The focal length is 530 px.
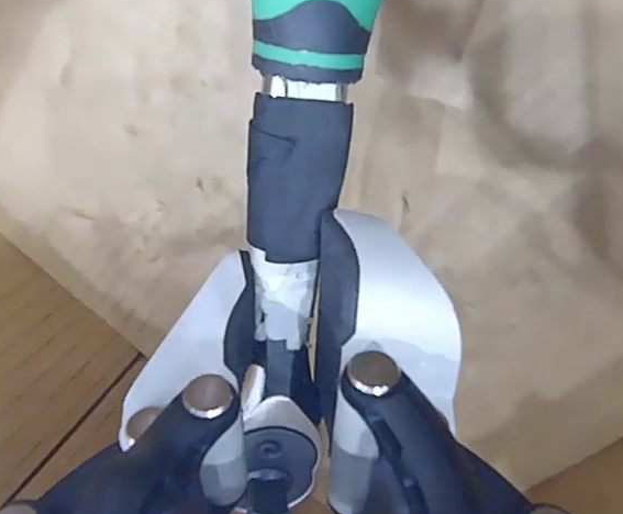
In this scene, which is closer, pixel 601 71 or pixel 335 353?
pixel 335 353

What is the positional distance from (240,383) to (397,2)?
110mm

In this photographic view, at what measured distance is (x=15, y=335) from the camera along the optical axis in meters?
0.188

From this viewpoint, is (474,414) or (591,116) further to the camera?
(474,414)

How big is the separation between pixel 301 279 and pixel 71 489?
0.056m

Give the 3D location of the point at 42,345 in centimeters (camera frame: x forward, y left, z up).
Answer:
(19.3, 9.9, -3.5)

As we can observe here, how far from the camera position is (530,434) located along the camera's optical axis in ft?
0.636

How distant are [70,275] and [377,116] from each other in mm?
139

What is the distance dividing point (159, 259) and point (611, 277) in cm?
15.6

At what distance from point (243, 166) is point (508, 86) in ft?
0.282

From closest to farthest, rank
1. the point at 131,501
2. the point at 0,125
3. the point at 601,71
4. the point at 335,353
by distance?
the point at 131,501 → the point at 335,353 → the point at 601,71 → the point at 0,125

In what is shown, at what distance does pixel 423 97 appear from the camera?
15.4 cm

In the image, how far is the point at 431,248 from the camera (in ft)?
0.569

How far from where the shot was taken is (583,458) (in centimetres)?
19.2

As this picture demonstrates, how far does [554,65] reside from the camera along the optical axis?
142mm

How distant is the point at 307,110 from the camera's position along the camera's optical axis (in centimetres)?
9.9

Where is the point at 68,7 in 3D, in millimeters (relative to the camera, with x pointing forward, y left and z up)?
(166, 80, 79)

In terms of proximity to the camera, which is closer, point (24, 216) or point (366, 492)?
point (366, 492)

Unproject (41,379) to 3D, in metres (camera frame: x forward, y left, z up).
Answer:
(0.184, 0.095, -0.045)

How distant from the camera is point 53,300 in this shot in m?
0.209

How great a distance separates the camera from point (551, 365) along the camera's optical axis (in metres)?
0.181

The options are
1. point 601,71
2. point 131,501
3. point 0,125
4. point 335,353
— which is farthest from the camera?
point 0,125

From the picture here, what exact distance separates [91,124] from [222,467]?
0.140 meters
